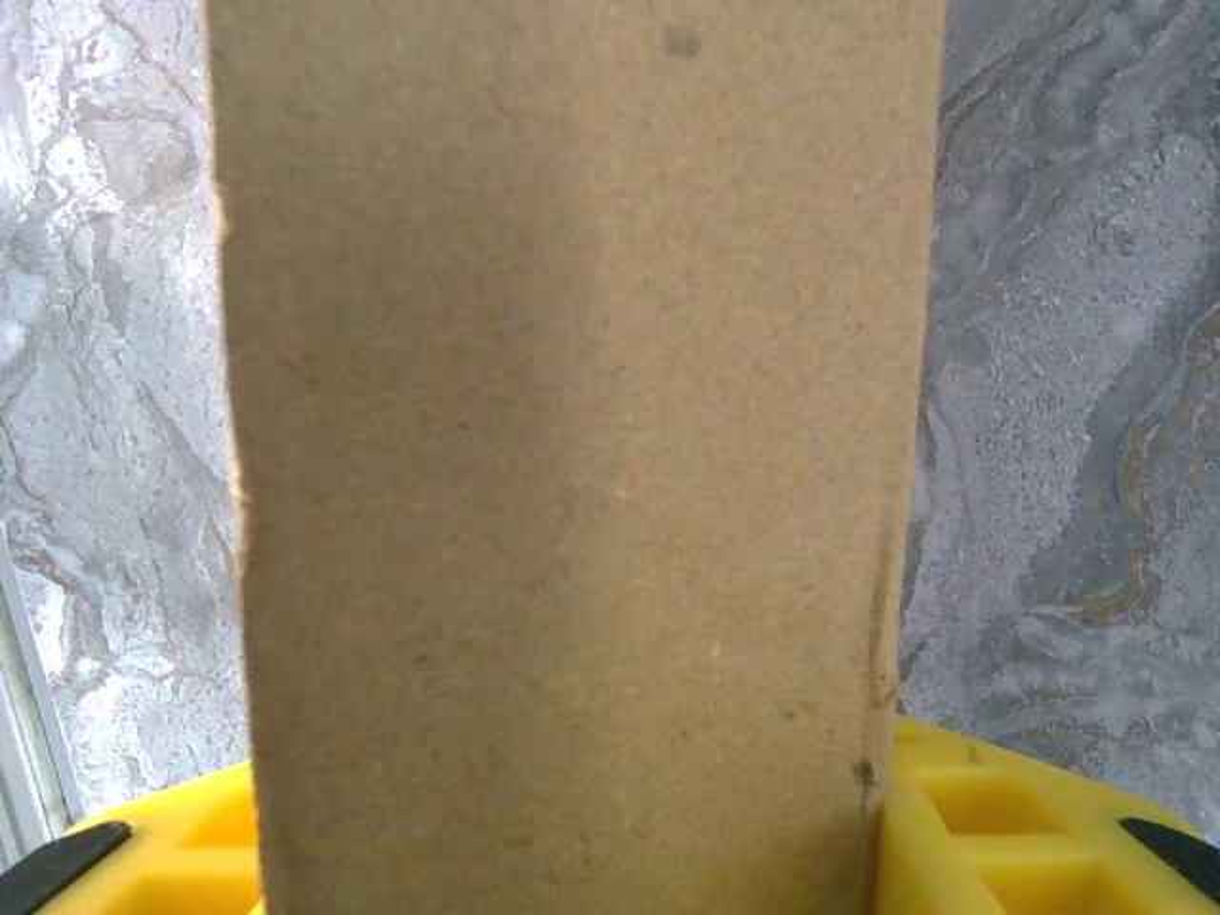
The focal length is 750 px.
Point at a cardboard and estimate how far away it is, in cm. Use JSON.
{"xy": [578, 265], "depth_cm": 5.4}
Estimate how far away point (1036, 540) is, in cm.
25.2
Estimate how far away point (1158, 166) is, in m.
0.24
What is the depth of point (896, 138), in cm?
5.6
